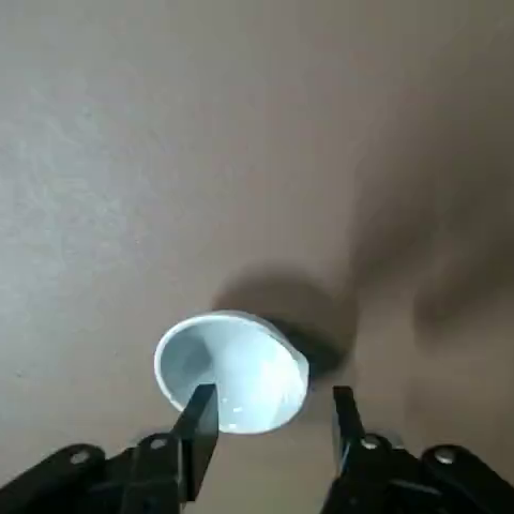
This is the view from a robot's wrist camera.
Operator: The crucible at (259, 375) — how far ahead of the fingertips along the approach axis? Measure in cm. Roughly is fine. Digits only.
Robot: 3
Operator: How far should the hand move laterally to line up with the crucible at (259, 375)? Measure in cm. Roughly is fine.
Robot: 1 to the left
